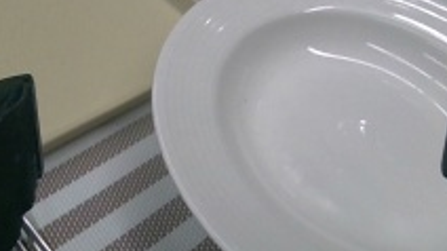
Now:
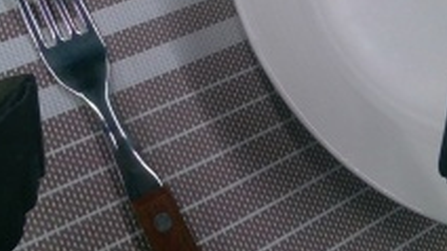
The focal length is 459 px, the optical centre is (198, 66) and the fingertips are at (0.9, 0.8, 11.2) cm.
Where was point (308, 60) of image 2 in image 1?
[270, 234]
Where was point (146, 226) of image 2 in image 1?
out of view
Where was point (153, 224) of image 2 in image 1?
out of view
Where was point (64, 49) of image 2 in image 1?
out of view
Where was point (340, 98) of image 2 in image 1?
out of view
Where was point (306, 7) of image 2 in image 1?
[254, 185]
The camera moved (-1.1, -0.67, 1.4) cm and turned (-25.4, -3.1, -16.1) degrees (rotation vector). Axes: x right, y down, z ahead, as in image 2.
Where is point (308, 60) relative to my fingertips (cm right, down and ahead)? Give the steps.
Match in image 1: (270, 234)
Lens distortion: small
Corrected for the turn = (270, 234) rotated by (25.4, 3.1, 16.1) degrees = (271, 42)
Parallax in x = 271 - 308 = -37 px
Pixels from centre = 271 - 198 = 73 px
Depth = (focal length * move right - pixels from centre * move ahead) / parallax = (459 * (-1.1) - 73 * 1.4) / (-37) = (-504.9 - 102.2) / (-37) = -607.1 / (-37) = 16.4 cm
Right of the camera = (x - centre x) * depth / focal length = (308 - 198) * 16.4 / 459 = 3.9 cm
Down from the camera = (y - centre y) * depth / focal length = (60 - 66) * 16.4 / 459 = -0.2 cm
From the fingertips = (right, down, depth) - fingertips = (3.9, -0.2, 16.4) - (0.9, 0.8, 11.2) = (3.0, -1.0, 5.2) cm
Between the fingers? no
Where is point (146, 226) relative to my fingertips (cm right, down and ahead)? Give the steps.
Match in image 1: out of view, so can't triangulate
Depth by eye: about 15.9 cm
Right of the camera = (x - centre x) * depth / focal length = (146 - 198) * 15.9 / 459 = -1.8 cm
Down from the camera = (y - centre y) * depth / focal length = (226 - 66) * 15.9 / 459 = 5.5 cm
From the fingertips = (right, down, depth) - fingertips = (-1.8, 5.5, 15.9) - (0.9, 0.8, 11.2) = (-2.7, 4.7, 4.7) cm
Between the fingers? no
